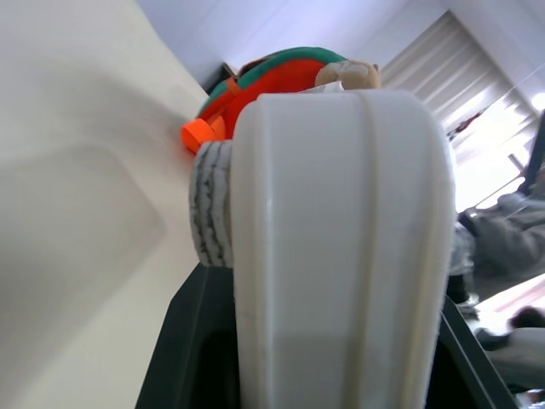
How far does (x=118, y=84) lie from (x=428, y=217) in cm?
36.1

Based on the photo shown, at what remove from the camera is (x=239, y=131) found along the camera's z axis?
0.06 meters

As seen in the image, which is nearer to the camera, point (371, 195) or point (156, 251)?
point (371, 195)

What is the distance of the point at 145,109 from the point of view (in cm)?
35.3

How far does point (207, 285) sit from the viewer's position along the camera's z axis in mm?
69

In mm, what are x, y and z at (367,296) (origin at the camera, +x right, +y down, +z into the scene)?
(17, 16, 60)

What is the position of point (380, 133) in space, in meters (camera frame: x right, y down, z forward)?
(0.019, -0.013, 0.059)

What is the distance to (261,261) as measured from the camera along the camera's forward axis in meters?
0.06

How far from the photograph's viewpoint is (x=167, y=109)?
0.40m

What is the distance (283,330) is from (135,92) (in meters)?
0.36

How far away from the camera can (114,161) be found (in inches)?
10.22

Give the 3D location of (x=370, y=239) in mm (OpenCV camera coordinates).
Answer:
(17, 6, 58)

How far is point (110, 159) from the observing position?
25.7 cm

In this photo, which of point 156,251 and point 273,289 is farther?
point 156,251

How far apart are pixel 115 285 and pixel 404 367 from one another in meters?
0.17

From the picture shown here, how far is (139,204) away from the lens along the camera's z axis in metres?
0.25

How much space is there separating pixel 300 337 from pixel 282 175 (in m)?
0.03

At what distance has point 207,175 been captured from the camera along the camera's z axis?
62 mm

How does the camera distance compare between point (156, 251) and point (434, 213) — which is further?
point (156, 251)

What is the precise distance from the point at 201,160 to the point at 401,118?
0.04m
